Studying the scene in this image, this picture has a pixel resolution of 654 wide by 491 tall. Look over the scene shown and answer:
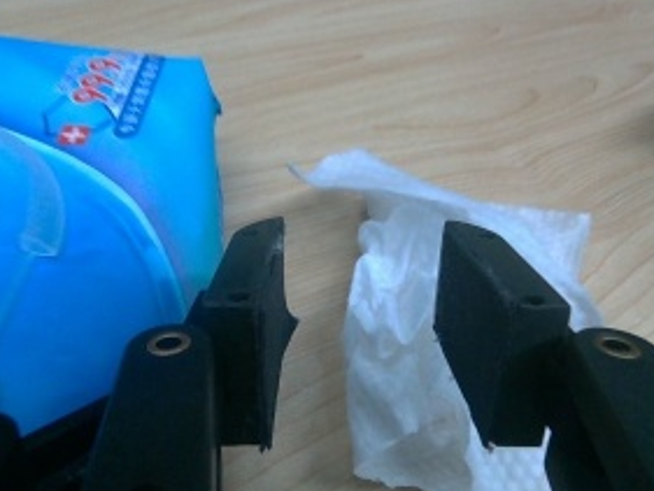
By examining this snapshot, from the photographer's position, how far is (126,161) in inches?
4.65

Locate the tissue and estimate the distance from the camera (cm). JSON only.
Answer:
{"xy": [406, 352], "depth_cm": 14.5}

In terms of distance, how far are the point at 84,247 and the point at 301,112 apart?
0.16 metres

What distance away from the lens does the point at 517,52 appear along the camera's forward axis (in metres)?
0.30

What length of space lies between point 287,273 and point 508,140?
0.13 m

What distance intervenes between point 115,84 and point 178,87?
0.65 inches

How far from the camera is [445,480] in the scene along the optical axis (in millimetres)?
123

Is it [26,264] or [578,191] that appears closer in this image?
[26,264]

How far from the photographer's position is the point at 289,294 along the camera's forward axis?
174 millimetres

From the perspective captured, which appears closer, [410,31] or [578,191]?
[578,191]

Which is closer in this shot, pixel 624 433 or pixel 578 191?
pixel 624 433

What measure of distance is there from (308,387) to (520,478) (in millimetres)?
62

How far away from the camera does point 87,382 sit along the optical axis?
79 millimetres

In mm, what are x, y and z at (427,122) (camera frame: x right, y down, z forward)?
(48, -59, 244)

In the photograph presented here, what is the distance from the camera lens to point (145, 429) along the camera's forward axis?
0.06m

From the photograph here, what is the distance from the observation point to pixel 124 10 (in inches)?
11.20

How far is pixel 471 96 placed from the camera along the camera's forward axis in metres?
0.26

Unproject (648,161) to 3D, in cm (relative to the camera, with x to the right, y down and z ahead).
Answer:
(15.2, -4.0, 24.1)
